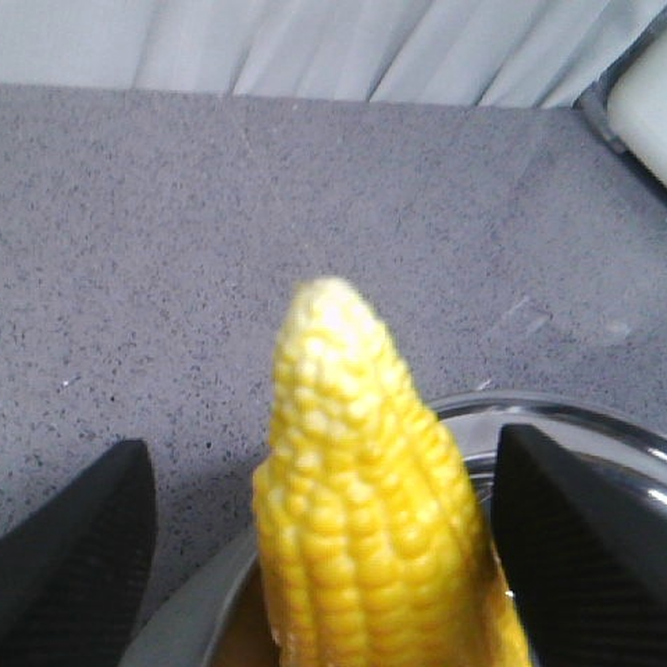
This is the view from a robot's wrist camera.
Operator: Is the corn less than 4 centimetres from the gripper's fingertips? Reply YES or NO.
Robot: YES.
